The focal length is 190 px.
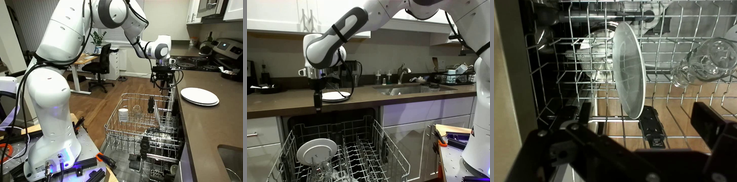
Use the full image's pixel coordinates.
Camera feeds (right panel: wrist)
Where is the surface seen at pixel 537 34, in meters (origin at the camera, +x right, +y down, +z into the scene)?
(-0.167, -0.121, 0.393)

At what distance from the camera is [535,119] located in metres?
0.22

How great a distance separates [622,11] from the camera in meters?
0.43

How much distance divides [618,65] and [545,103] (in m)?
0.21

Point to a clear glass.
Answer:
(708, 61)

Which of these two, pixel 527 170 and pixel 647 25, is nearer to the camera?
pixel 527 170

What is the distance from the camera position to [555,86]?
0.50m

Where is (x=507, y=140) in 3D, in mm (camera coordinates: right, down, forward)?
(-112, 51, 187)

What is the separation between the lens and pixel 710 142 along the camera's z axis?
0.444 feet

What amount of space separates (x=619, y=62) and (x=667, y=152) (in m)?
0.35

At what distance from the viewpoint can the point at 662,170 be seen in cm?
8.3

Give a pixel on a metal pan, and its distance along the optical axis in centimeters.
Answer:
(597, 50), 49.2 centimeters

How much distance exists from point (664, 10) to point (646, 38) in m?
0.09

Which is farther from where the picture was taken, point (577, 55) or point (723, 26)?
point (723, 26)

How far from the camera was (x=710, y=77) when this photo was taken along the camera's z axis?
352 mm

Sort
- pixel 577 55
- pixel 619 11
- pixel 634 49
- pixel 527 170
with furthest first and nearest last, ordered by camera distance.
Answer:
pixel 577 55
pixel 619 11
pixel 634 49
pixel 527 170

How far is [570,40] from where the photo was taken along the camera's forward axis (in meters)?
0.51

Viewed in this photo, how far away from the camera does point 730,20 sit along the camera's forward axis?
805 millimetres

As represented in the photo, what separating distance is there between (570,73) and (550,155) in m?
0.40
